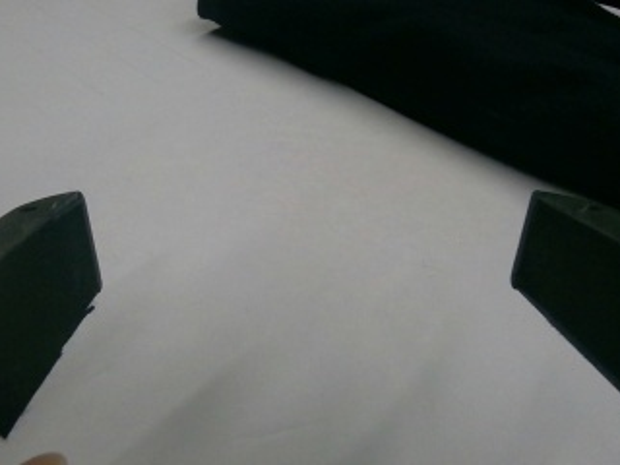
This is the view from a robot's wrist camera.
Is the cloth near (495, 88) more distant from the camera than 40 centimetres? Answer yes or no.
No
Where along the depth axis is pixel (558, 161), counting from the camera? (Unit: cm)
20.6 centimetres
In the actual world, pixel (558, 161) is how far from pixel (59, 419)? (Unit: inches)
8.8 inches
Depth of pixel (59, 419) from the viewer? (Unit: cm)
10.4 centimetres
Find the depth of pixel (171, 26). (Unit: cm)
27.5 centimetres
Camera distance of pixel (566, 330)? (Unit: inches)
3.0 inches
